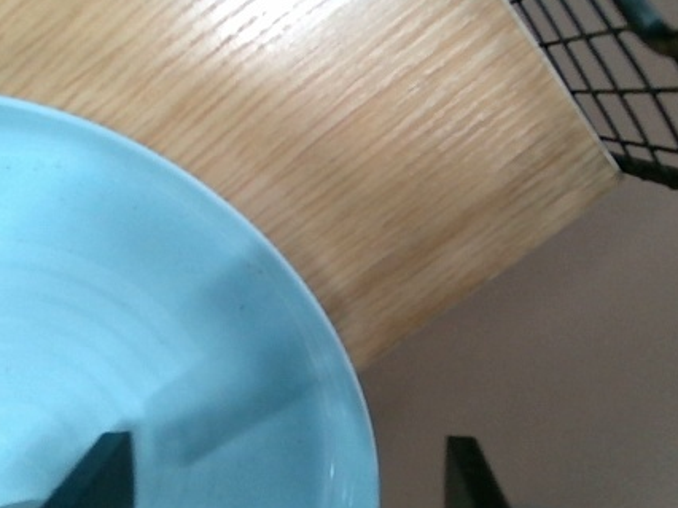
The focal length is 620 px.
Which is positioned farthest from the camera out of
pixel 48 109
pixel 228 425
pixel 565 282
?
pixel 565 282

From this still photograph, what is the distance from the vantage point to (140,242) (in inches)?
5.68

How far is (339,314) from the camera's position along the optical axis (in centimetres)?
14.8

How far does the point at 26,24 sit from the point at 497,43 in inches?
4.14

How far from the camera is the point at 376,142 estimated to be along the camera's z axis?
0.138 meters

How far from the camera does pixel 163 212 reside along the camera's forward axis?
0.141m

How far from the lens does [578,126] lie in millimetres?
135

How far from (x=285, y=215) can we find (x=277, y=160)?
13 millimetres

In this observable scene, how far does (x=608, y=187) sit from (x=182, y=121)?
98mm

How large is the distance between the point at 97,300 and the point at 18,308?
2.0 cm

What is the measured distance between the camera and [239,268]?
0.467ft

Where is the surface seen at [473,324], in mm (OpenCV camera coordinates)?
(70, 36, 322)

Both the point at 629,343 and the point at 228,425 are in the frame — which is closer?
the point at 228,425

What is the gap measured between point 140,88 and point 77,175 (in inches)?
0.98

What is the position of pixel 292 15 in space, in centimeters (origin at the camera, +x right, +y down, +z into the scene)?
(-1.0, -5.2, 13.3)

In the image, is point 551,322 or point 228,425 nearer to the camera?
point 228,425

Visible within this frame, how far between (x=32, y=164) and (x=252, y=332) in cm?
6.4

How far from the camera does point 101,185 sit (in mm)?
141

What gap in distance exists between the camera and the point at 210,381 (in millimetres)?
153

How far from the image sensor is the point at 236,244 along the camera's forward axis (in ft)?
0.462

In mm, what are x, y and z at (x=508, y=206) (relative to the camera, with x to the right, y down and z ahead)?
(38, -11, 140)

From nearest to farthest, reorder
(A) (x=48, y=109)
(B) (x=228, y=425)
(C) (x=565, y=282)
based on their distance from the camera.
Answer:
(A) (x=48, y=109) < (B) (x=228, y=425) < (C) (x=565, y=282)

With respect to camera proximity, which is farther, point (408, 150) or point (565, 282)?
point (565, 282)
